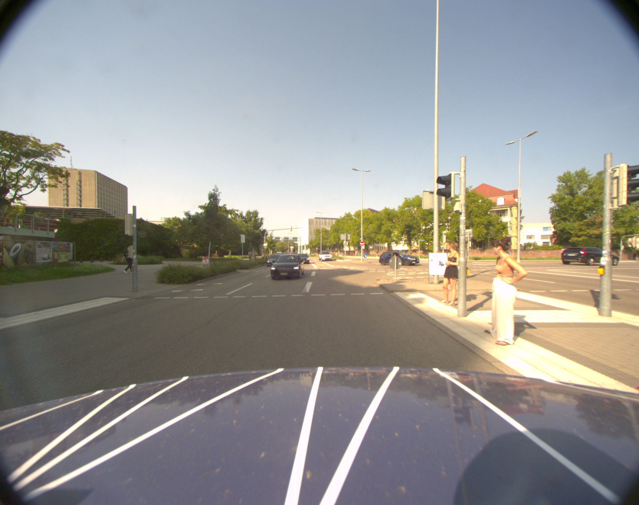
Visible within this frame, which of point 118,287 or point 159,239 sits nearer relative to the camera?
point 118,287

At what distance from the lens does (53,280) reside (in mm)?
11432

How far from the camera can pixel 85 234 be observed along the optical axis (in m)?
29.4

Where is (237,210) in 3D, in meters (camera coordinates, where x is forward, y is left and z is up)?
(52.62, 19.55, 10.45)

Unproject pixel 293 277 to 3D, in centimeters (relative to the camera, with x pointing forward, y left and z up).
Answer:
(1245, 150, -124)

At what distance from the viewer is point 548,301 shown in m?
6.92

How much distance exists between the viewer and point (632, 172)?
431 cm

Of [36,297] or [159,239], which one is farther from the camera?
[159,239]

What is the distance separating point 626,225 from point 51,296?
286 ft

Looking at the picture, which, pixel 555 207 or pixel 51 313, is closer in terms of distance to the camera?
pixel 51 313

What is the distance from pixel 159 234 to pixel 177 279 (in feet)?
105

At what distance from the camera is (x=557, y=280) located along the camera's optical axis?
425 inches

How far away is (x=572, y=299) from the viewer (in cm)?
702

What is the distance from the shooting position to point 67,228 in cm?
2886

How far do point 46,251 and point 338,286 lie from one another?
58.0ft

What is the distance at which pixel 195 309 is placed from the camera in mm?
6894

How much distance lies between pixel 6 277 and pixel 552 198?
297ft

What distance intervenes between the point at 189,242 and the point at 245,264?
53.9 feet

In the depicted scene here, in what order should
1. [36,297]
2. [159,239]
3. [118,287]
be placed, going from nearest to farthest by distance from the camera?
1. [36,297]
2. [118,287]
3. [159,239]

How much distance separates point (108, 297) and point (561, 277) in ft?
70.0

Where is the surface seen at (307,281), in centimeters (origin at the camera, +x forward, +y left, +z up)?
(1248, 76, -149)

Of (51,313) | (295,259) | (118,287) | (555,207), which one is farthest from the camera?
(555,207)

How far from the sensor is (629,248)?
53626mm
